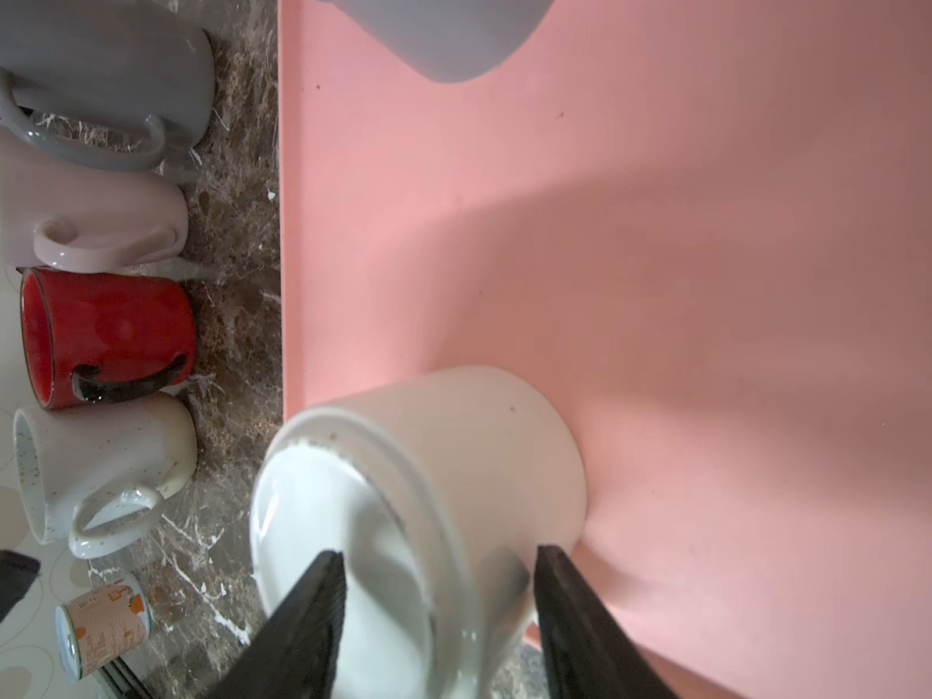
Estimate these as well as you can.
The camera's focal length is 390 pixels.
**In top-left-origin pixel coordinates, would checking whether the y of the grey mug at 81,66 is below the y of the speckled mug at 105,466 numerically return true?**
yes

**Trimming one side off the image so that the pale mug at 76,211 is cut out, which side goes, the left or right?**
left

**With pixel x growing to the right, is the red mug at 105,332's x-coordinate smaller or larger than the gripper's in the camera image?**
smaller

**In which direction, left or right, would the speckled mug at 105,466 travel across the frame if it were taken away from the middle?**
left

